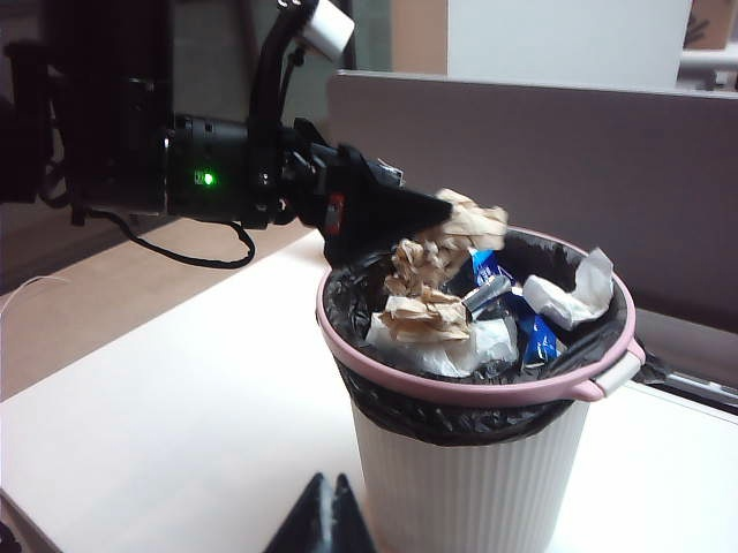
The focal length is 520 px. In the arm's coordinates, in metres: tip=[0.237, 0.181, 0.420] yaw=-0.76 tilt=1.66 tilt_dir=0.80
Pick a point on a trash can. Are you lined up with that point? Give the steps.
Trash can: at (467, 463)
Where the gripper would land if lowered straight down: below the picture
Offset right in the picture ≈ 0.052 m
Offset up in the picture ≈ 0.208 m
Picture right, in the arm's axes = (cos(yaw), sin(yaw)) = (cos(-0.76), sin(-0.76)) = (0.725, -0.689)
Picture up, in the arm's axes = (-sin(yaw), cos(yaw)) = (0.689, 0.725)
Move = offset right × picture right + offset up × picture up = 0.052 × (0.725, -0.689) + 0.208 × (0.689, 0.725) = (0.181, 0.115) m
Target = tip + move = (0.237, 0.181) + (0.181, 0.115) = (0.418, 0.296) m
Distance to move = √(0.181² + 0.115²) = 0.214 m
Lined up (within 0.02 m)? 0.214 ≥ 0.02, so no
